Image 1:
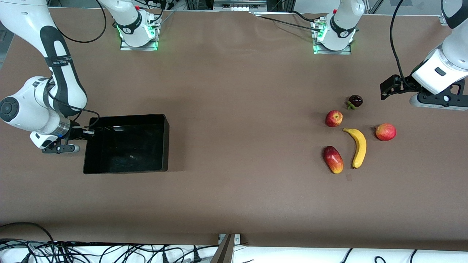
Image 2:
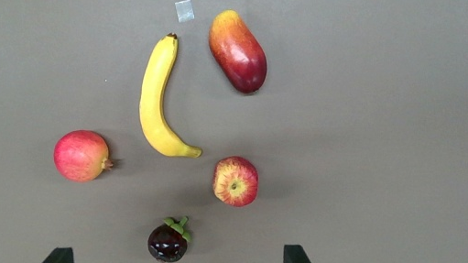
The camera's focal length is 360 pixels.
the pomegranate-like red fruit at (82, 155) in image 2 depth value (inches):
19.9
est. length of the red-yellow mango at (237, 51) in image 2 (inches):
4.6
